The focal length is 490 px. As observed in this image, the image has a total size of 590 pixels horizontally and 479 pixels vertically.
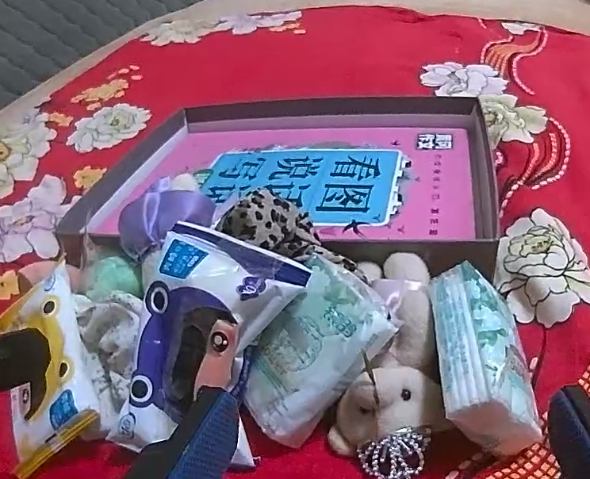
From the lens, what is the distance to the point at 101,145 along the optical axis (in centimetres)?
50.5

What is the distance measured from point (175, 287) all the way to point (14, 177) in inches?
15.01

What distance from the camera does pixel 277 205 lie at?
25.3cm

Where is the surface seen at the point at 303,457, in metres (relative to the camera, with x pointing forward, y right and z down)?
(0.207, 0.001, 0.098)

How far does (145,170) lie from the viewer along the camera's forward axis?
44.4cm

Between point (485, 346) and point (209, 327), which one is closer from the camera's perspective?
point (485, 346)

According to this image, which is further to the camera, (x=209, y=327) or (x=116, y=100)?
(x=116, y=100)

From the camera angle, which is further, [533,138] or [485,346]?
[533,138]

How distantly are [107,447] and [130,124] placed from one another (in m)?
0.401

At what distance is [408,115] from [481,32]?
30.4cm

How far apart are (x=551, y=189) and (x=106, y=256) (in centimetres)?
32.3

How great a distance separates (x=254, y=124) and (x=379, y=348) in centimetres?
33.5

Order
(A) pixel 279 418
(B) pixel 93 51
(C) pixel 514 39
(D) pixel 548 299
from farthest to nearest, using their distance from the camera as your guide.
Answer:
(B) pixel 93 51 > (C) pixel 514 39 > (D) pixel 548 299 > (A) pixel 279 418

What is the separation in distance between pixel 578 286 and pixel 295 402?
16.4 centimetres

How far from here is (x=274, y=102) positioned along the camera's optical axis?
475 mm

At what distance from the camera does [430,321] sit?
0.218 m

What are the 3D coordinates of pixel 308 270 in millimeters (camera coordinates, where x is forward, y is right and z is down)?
(219, 6, 14)

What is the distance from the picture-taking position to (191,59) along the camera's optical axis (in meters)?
0.688

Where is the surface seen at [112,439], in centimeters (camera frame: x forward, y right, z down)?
(21.2, -9.2, 9.3)

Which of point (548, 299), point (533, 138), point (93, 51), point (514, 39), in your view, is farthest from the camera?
point (93, 51)

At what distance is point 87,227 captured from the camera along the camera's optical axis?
1.207 feet

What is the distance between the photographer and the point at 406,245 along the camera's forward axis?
0.838 ft

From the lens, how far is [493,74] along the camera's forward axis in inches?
20.79
